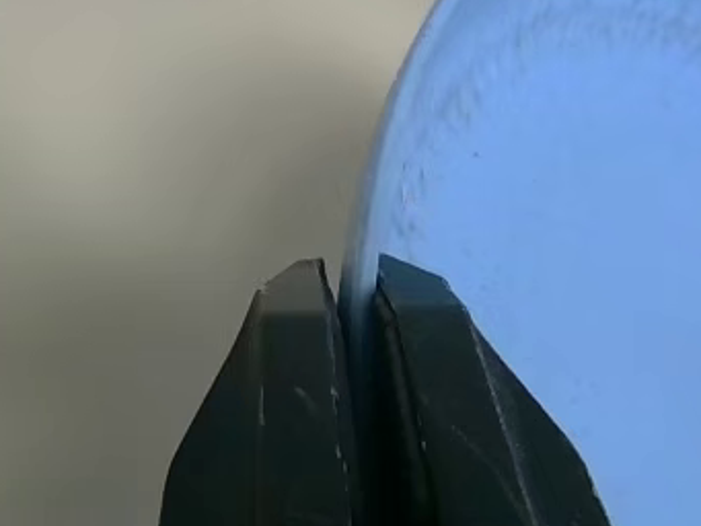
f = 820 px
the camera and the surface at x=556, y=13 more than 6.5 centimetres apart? Yep
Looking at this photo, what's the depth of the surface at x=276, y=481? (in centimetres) 6.4 centimetres, roughly.
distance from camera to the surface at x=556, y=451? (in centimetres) It's about 7.1 centimetres away.
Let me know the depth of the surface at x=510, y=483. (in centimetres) I'd estimate 6.7 centimetres.
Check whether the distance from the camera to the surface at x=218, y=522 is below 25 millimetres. Nope
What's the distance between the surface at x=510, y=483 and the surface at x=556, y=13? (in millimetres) It's about 107 millimetres.
